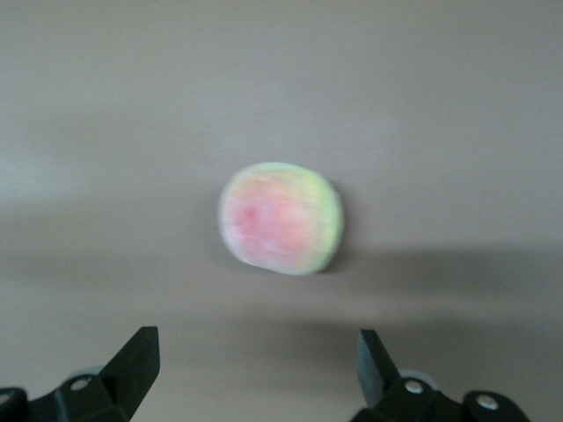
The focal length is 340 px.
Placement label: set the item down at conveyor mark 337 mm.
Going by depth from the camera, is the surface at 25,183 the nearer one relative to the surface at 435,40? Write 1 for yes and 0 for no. 0
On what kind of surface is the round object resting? On a plain grey surface.
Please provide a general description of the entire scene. A single rounded, fruit-like object with pink and yellow-green colouring rests on a plain grey surface. Two black gripper fingers are visible at the lower edge of the image, and soft shadows fall across the surface. The picture is slightly blurry.
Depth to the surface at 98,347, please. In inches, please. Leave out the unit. 11.8
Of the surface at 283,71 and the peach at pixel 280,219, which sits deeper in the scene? surface at 283,71
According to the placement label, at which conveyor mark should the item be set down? The item should be set down at the 337 mm conveyor mark.
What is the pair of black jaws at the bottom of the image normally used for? They are normally used for grasping and holding objects.
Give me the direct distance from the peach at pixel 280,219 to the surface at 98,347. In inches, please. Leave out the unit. 8.9
